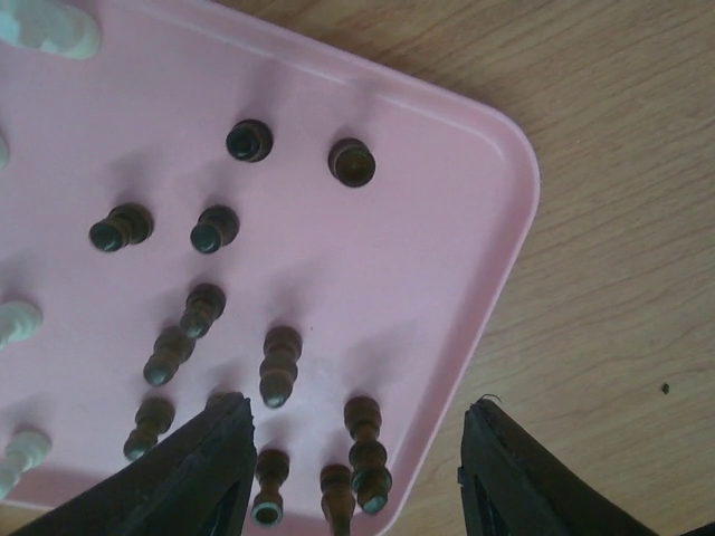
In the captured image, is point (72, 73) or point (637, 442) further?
point (637, 442)

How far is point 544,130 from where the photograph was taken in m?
0.178

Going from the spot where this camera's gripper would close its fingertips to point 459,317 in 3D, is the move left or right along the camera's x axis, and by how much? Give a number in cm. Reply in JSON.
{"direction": "right", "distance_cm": 4.4}

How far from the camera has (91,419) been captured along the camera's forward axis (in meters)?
0.196

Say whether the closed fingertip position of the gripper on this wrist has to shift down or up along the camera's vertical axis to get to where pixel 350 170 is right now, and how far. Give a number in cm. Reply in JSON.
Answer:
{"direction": "up", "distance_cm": 6.6}

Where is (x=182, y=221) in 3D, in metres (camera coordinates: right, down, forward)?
(-0.070, -0.018, 0.173)

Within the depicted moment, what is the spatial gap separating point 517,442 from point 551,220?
142 millimetres

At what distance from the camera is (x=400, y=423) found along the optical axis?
212 mm

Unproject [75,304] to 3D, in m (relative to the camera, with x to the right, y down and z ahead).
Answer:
(-0.117, 0.015, 0.179)

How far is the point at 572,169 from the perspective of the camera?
184 millimetres

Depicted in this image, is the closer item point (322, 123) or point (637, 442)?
point (322, 123)

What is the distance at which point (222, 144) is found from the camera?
16.6 centimetres

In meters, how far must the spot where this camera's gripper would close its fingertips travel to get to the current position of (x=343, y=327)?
0.099

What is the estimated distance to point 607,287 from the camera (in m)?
0.203

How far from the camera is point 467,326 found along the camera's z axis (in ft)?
0.633

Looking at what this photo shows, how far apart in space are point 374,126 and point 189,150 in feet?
0.233

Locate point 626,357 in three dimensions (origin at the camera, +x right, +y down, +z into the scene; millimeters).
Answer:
(134, 45, 216)

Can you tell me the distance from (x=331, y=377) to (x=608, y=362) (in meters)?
0.138

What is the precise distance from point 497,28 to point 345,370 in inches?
6.06

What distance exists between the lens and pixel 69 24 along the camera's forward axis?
5.26 inches

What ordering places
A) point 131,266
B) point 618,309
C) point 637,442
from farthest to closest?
1. point 637,442
2. point 618,309
3. point 131,266

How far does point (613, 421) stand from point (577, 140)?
149mm

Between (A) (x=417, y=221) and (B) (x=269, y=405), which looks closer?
(B) (x=269, y=405)

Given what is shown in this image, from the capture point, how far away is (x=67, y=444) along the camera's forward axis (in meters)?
0.199

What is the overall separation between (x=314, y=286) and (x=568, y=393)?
0.462 feet

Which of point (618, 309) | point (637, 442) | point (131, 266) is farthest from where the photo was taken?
point (637, 442)

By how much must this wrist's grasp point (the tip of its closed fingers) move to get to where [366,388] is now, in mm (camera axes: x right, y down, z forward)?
(3, 23, 109)
